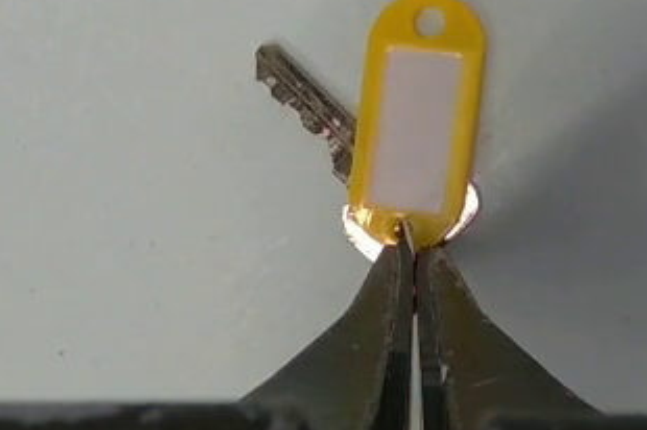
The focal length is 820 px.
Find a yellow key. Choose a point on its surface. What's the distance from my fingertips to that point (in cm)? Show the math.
Where the fingertips would meet: pixel (416, 268), depth: about 14.9 cm
Yellow key: pixel (428, 42), depth: about 15.6 cm
Forward = object depth - fingertip depth = 15.6 - 14.9 = 0.7 cm
Right of the fingertips: about 0.2 cm
Down from the fingertips: about -4.2 cm
Straight-line distance = sqrt(forward^2 + right^2 + down^2) = sqrt(0.7^2 + 0.2^2 + (-4.2)^2) = 4.3 cm
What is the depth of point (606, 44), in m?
0.151
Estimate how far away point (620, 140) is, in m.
0.151
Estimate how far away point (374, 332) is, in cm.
10.2
